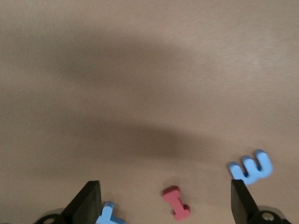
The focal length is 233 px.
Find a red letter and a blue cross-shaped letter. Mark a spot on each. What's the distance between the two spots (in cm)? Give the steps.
Red letter: at (177, 201), depth ~ 22.9 cm
Blue cross-shaped letter: at (109, 221), depth ~ 22.7 cm
Gap across the image ~ 6.9 cm
Depth gap = 22.9 - 22.7 = 0.2 cm
Distance = sqrt(gap across the image**2 + depth gap**2) = sqrt(6.9**2 + 0.2**2) = 6.9 cm
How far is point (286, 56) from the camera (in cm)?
21.3
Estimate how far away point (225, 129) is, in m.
0.22
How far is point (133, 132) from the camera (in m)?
0.22
